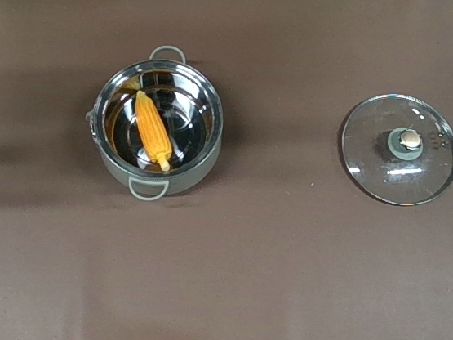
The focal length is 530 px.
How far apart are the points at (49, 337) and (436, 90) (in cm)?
94.3
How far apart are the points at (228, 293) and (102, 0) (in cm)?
70.3
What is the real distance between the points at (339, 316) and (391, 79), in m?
0.514
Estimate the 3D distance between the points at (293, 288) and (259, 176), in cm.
22.7
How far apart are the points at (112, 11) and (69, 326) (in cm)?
68.4
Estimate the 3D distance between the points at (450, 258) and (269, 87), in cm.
48.4
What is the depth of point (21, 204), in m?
1.078
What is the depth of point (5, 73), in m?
1.187
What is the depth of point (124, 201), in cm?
107.7
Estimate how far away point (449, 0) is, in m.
1.217
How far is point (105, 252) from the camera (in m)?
1.044
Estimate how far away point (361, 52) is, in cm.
117.8
